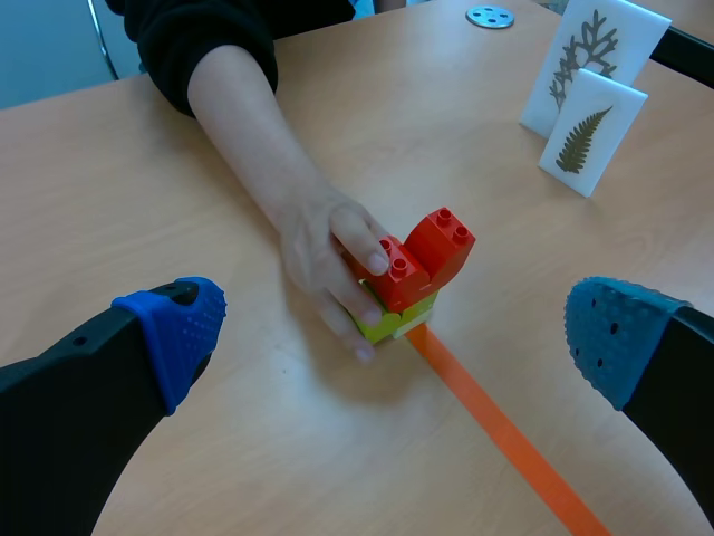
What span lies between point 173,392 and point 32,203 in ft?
1.37

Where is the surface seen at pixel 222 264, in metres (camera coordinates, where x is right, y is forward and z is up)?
(-0.118, 0.373, 0.011)

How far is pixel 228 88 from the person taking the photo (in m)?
0.39

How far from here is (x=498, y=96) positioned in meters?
0.55

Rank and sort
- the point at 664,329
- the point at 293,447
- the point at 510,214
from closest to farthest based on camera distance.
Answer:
the point at 664,329, the point at 293,447, the point at 510,214

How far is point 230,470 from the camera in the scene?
0.28 meters

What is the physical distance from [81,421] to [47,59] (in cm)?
110.3

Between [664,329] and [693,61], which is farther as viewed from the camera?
[693,61]

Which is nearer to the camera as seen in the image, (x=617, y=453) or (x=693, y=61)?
(x=617, y=453)

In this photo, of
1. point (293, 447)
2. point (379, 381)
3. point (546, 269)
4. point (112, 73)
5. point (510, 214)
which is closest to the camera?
point (293, 447)

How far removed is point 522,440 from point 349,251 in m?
0.17

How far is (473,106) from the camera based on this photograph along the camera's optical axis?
536 mm

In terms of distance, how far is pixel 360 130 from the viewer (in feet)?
1.62

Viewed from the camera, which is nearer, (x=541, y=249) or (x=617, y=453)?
(x=617, y=453)

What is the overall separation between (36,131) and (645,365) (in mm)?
585

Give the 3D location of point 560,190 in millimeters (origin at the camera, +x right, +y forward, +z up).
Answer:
(207, 454, 90)

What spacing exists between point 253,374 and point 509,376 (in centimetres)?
18.7

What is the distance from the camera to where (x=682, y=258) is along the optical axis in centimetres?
40.6

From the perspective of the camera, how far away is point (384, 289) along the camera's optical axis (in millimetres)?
278

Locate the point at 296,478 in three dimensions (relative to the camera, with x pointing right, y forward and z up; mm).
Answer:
(-41, 276, -128)

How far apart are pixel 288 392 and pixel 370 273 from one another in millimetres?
111

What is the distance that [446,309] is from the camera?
35.7 cm

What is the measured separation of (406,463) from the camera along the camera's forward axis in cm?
28.5
